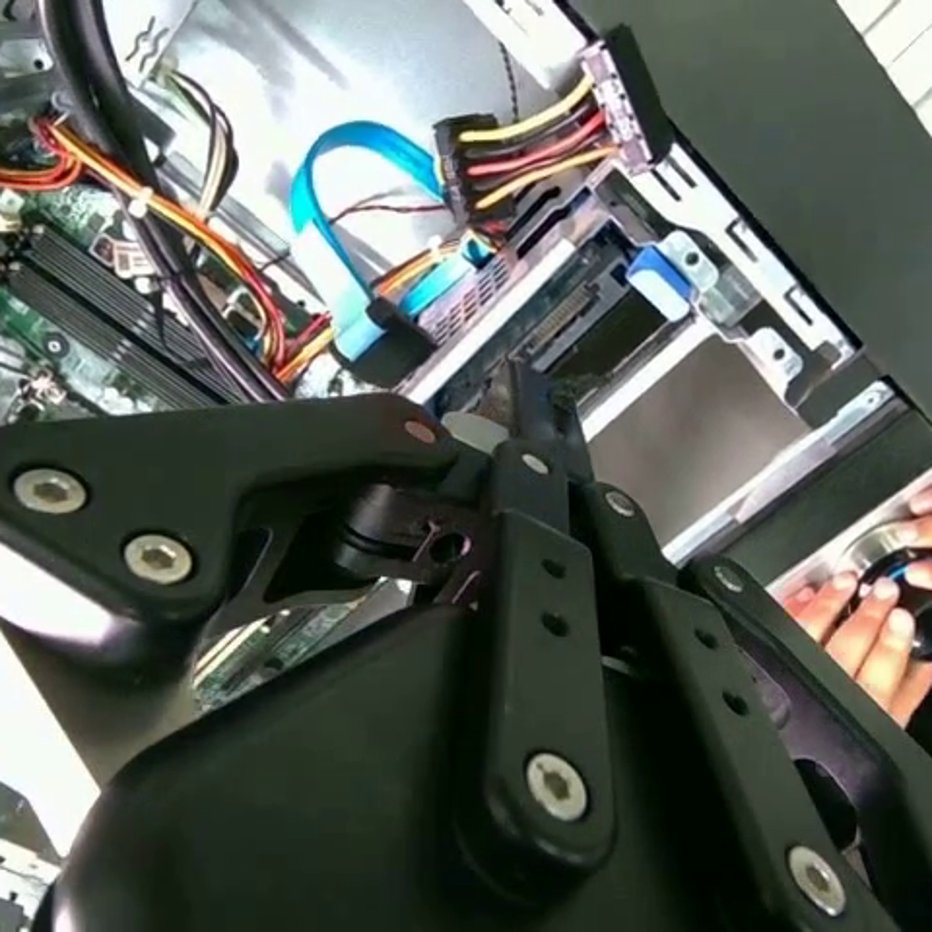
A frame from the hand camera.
How long is it, the black connector @ [626, 96], in centimetres? No need to be exact. Reply in plain English. Answer: close to 2 centimeters
What's the camera's distance to the black connector @ [626, 96], in centimetres? No need to be exact. Reply in plain English. Answer: Around 14 centimeters.
